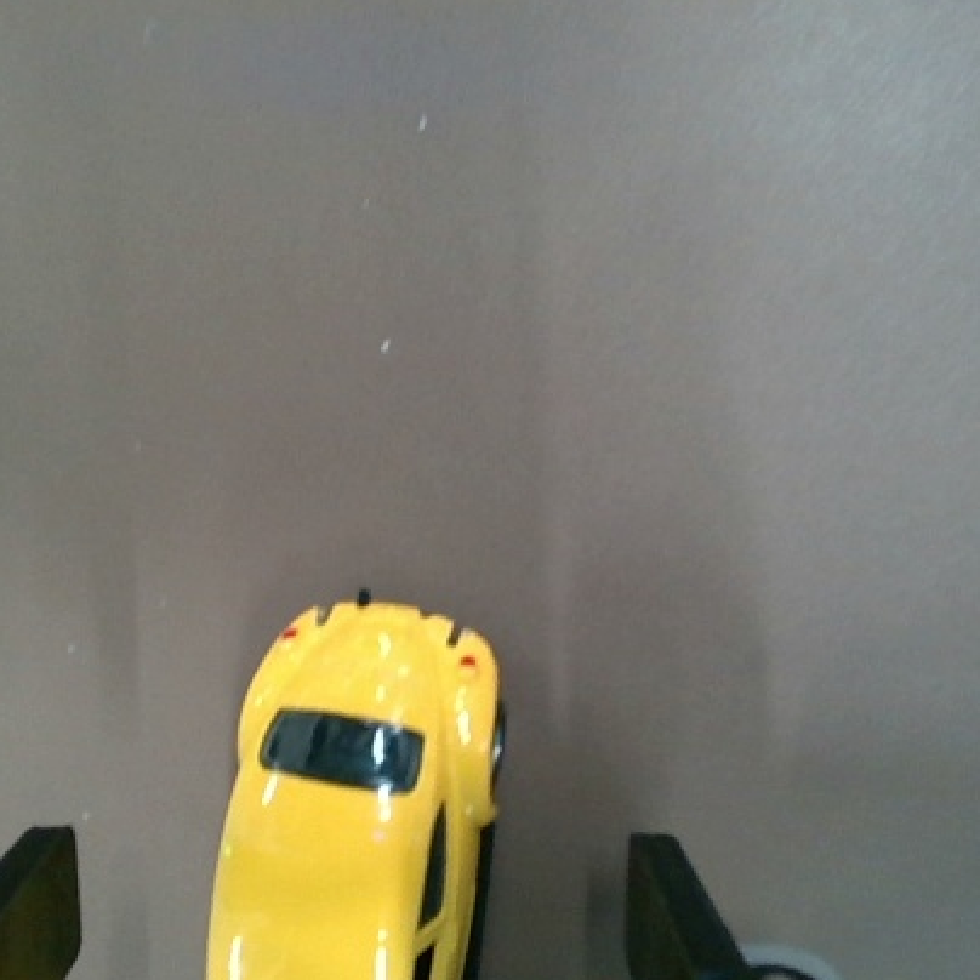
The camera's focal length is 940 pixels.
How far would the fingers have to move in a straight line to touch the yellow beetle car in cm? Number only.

2.4

